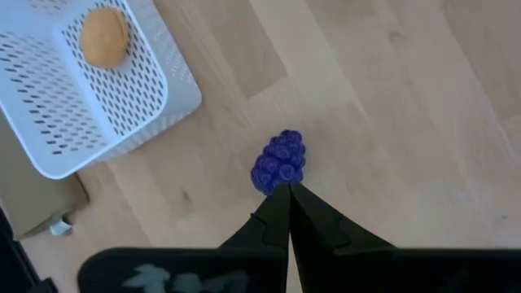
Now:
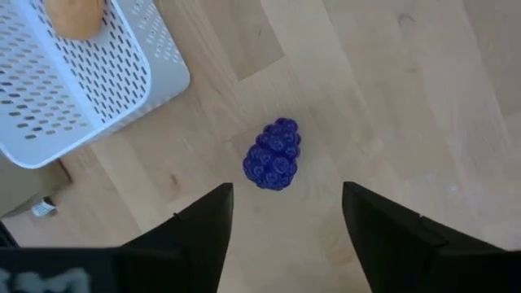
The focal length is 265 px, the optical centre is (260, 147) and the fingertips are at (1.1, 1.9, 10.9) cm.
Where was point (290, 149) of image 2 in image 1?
[295, 158]
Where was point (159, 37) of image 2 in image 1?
[175, 60]
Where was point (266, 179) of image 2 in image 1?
[273, 186]
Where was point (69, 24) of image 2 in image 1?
[98, 53]
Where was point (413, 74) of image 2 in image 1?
[409, 87]
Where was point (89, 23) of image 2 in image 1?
[115, 52]
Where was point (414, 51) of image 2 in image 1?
[407, 65]
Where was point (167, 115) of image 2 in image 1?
[180, 135]
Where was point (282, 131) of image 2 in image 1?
[287, 141]
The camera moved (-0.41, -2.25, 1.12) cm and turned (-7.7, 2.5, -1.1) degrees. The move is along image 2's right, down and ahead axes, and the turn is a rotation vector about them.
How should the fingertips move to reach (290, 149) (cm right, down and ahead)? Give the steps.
In image 1: (295, 158)
Lens distortion: small
Without the rotation = (295, 158) rotated by (7.7, -2.5, 1.1) degrees = (284, 123)
Shift in y = 123 - 149 = -26 px
Pixels from centre = 123 - 147 = -24 px
Depth = (focal length * move down - pixels from centre * move ahead) / shift = (265 * (-2.25) - (-24) * 1.12) / (-26) = (-596.25 - (-26.88)) / (-26) = -569.37 / (-26) = 21.9 cm
Right of the camera = (x - centre x) * depth / focal length = (290 - 260) * 21.9 / 265 = 2.5 cm
Down from the camera = (y - centre y) * depth / focal length = (149 - 147) * 21.9 / 265 = 0.2 cm
Offset = (right, down, depth) - fingertips = (2.5, 0.2, 21.9) - (1.1, 1.9, 10.9) = (1.4, -1.7, 11.0) cm
Between the fingers? no
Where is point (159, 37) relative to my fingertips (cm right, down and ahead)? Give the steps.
In image 1: (175, 60)
Lens distortion: small
Without the rotation = (175, 60) rotated by (7.7, -2.5, 1.1) degrees = (159, 15)
Shift in y = 15 - 37 = -22 px
Pixels from centre = 15 - 147 = -132 px
Depth = (focal length * move down - pixels from centre * move ahead) / shift = (265 * (-2.25) - (-132) * 1.12) / (-22) = (-596.25 - (-147.84)) / (-22) = -448.41 / (-22) = 20.4 cm
Right of the camera ~ -7.9 cm
Down from the camera ~ -8.6 cm
Offset = (right, down, depth) - fingertips = (-7.9, -8.6, 20.4) - (1.1, 1.9, 10.9) = (-9.0, -10.5, 9.5) cm
Between the fingers? no
